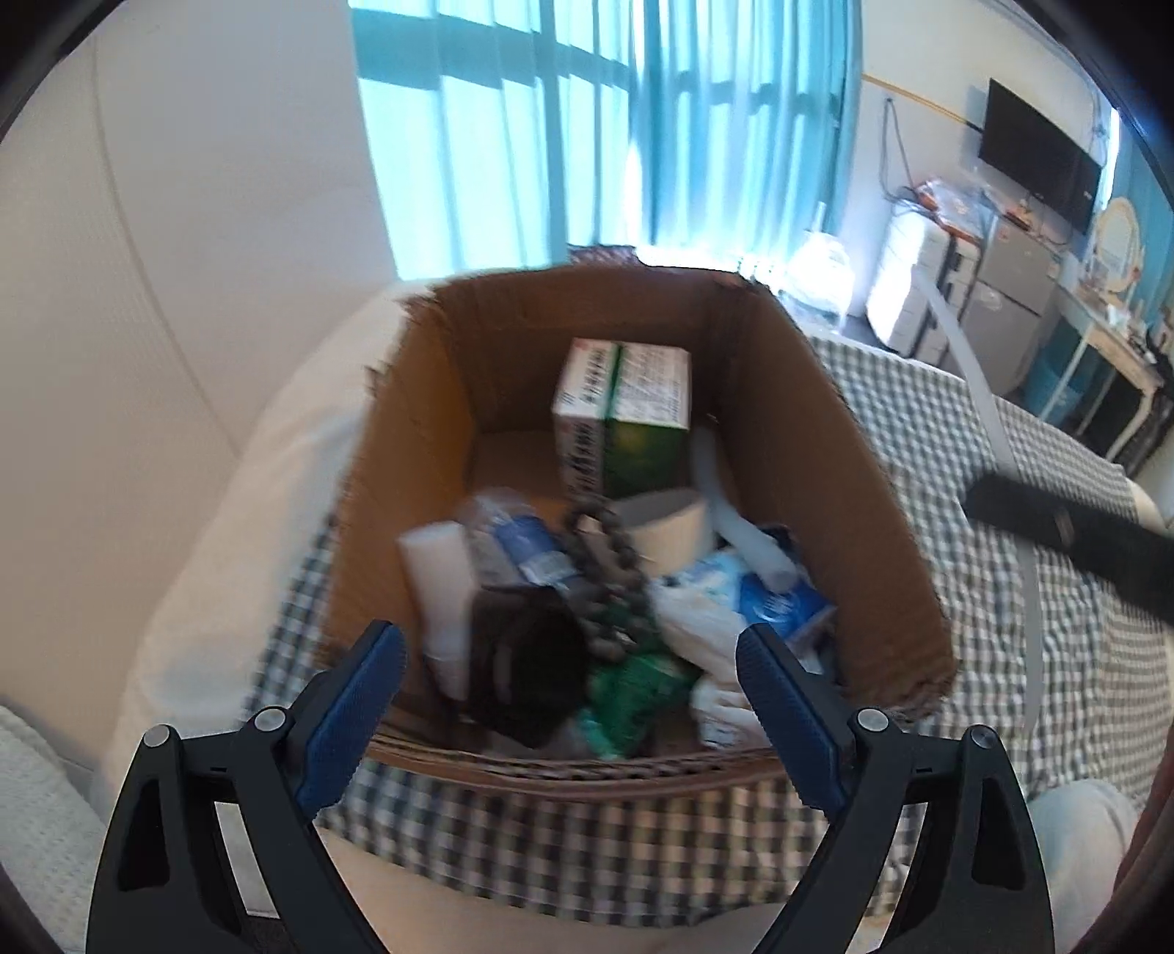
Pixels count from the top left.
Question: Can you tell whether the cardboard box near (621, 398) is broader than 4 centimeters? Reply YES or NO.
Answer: YES.

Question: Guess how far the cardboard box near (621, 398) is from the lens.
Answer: Roughly 25.6 centimeters.

